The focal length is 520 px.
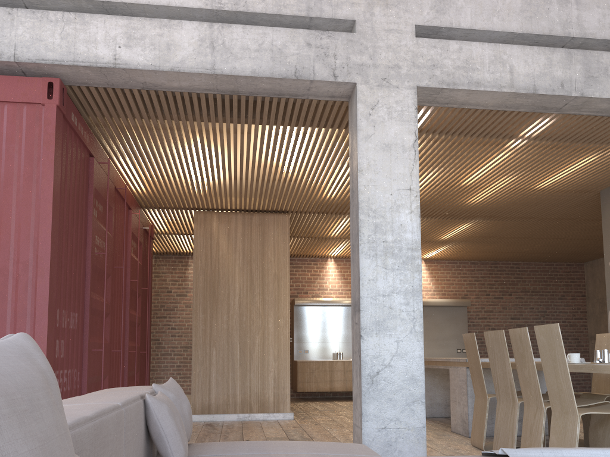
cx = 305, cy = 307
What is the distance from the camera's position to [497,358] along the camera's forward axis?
4926mm

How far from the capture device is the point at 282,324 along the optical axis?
26.4ft

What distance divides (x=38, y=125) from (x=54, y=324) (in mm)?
1590

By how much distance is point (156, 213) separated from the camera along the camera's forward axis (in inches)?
333

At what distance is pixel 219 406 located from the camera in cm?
782

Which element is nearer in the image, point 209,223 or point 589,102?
point 589,102

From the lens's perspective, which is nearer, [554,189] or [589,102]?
[589,102]

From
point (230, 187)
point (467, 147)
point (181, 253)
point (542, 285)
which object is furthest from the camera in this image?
point (542, 285)

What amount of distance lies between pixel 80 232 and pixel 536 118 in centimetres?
452

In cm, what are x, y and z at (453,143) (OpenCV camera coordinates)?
(161, -179, 568)

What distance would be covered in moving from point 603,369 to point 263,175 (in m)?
4.48

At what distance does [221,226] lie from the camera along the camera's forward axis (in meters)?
8.08

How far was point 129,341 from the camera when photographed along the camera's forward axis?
711 cm

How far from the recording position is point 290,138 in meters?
5.55

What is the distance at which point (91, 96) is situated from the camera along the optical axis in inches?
183

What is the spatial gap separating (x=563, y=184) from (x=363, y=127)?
4.08 metres

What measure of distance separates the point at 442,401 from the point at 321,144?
14.6 ft

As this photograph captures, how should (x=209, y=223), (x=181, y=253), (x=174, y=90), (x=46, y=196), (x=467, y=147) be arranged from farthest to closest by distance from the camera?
(x=181, y=253), (x=209, y=223), (x=467, y=147), (x=174, y=90), (x=46, y=196)

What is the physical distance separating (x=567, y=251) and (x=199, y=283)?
8.40m

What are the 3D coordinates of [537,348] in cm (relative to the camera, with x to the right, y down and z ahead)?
(570, 103, 1281)

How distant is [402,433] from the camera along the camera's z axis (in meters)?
4.17

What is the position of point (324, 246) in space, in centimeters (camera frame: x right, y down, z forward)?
(42, -128, 1103)

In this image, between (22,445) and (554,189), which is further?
(554,189)
